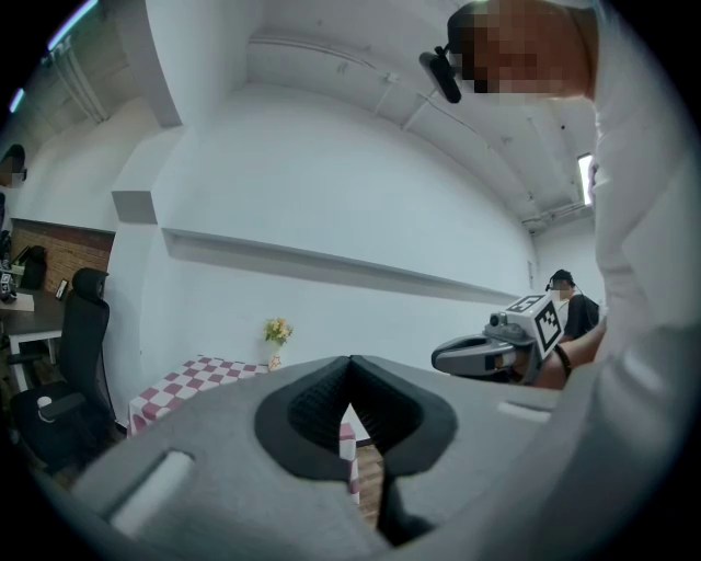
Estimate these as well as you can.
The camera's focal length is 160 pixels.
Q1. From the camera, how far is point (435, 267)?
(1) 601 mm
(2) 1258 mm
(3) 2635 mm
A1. 2

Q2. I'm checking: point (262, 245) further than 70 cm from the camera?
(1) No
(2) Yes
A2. 2

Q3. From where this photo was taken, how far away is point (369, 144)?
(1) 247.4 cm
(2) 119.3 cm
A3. 2

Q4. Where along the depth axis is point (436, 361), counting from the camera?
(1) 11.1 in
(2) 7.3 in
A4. 2

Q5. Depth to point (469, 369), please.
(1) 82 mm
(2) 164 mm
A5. 2

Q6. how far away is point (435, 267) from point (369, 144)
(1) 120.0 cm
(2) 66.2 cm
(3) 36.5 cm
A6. 1

